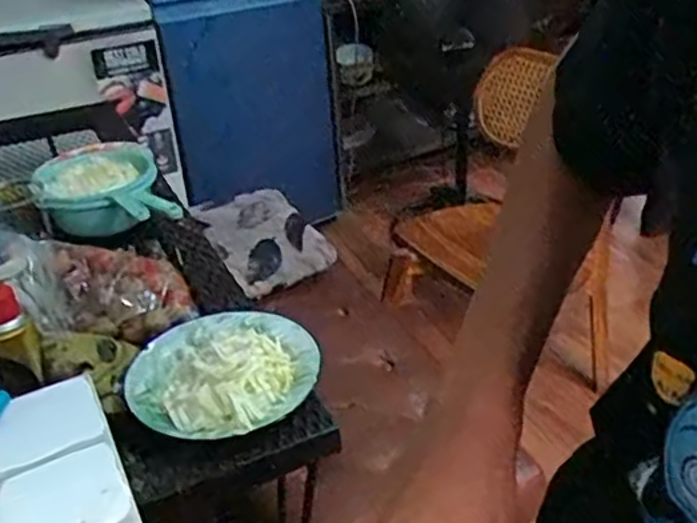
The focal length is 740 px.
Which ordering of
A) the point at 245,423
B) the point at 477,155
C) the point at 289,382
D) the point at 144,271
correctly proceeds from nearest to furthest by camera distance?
the point at 245,423, the point at 289,382, the point at 144,271, the point at 477,155

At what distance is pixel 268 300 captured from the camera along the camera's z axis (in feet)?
4.989

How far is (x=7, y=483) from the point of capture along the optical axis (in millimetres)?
504

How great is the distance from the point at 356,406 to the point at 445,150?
61.54 inches

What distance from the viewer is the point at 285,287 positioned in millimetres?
1544

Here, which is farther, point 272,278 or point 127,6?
point 127,6

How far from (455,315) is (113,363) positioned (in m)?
1.096

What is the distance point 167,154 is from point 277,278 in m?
0.806

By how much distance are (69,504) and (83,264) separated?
453 mm

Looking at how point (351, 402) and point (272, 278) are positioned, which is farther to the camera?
point (272, 278)

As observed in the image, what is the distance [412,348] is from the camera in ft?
4.834

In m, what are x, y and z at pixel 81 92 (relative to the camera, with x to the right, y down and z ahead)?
(-0.628, -0.398, 1.757)

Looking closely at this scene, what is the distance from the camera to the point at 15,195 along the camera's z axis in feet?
3.183

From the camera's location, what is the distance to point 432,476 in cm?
33.4

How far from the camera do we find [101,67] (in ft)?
5.910

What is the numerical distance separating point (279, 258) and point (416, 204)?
1136 millimetres

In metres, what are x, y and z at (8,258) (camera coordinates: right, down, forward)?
(-0.393, -0.004, 0.864)

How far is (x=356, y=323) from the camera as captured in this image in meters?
1.497

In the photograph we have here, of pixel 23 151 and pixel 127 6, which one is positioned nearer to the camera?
pixel 23 151

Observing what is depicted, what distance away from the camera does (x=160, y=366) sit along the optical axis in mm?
842

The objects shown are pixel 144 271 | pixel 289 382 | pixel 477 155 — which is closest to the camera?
pixel 289 382

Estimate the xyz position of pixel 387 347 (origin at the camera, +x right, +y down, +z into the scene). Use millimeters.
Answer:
(77, 170, 1462)

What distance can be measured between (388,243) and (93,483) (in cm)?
217.8
